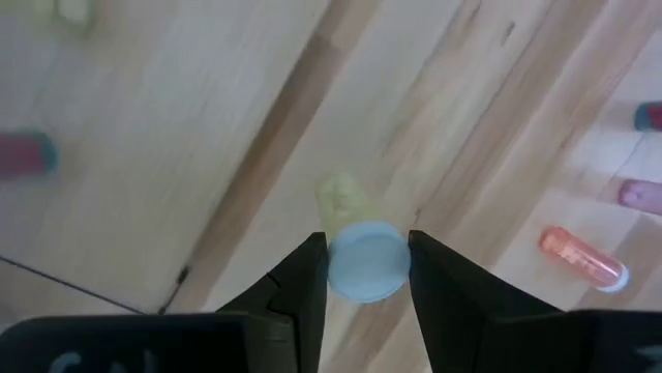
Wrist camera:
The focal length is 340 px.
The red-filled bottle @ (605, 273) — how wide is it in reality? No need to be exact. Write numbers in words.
two centimetres

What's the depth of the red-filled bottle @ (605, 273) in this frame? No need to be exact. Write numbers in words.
twenty-seven centimetres

